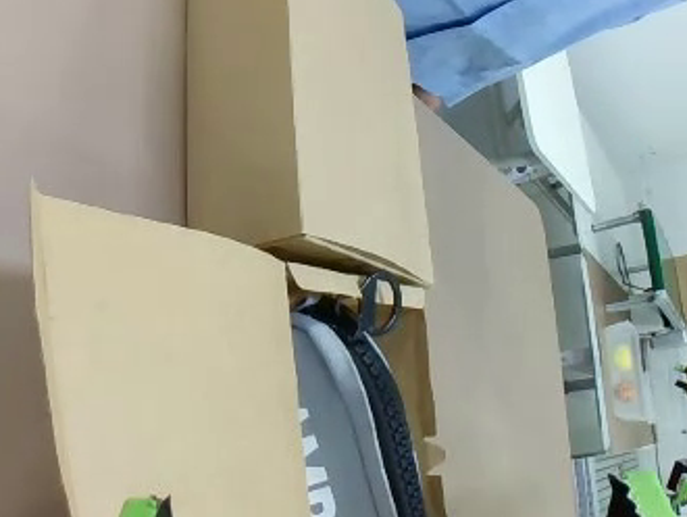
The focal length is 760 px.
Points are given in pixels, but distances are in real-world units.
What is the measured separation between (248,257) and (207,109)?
0.493 ft

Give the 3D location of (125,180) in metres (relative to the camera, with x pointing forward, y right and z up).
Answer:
(0.421, -0.125, 0.046)

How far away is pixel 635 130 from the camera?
3.16 meters

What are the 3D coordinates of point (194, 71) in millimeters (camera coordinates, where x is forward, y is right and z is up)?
(477, -97, 122)

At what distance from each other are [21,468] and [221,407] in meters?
0.11

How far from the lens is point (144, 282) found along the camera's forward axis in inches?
10.37

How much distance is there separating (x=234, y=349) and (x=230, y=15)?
0.817ft

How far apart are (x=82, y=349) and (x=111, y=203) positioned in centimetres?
20.3

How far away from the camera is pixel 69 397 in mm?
208

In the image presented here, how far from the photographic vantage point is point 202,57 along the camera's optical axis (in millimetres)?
477

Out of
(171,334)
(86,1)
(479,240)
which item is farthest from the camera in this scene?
(479,240)

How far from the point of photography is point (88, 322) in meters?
0.23

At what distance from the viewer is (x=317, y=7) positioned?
0.48m

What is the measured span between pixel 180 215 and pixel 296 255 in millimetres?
78

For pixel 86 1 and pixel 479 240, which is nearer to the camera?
pixel 86 1

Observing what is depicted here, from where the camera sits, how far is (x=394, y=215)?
1.709 feet

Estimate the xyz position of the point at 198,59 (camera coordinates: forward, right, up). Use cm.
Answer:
(47.8, -9.4, 13.1)

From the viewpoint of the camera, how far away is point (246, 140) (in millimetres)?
443

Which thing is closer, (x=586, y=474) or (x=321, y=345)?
(x=321, y=345)

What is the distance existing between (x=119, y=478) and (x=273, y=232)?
21.8 centimetres

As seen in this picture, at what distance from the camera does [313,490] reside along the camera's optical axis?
0.39 meters

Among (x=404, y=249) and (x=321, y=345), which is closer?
(x=321, y=345)

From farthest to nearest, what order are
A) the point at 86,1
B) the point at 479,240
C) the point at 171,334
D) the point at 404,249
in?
1. the point at 479,240
2. the point at 404,249
3. the point at 86,1
4. the point at 171,334
